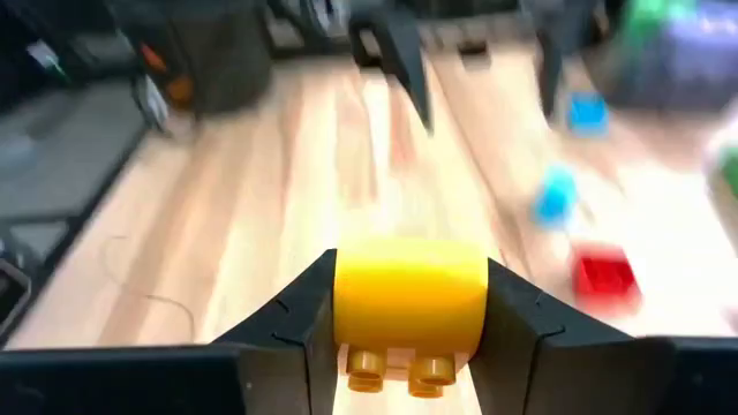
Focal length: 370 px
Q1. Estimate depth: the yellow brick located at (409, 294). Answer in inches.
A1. 3.3 in

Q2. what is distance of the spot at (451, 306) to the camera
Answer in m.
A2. 0.082 m

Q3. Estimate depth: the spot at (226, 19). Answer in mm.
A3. 395 mm

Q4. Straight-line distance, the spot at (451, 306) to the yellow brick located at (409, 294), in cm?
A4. 0.9 cm

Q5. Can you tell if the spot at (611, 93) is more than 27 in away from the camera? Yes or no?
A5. no

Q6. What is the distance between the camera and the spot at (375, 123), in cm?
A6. 44.4 cm

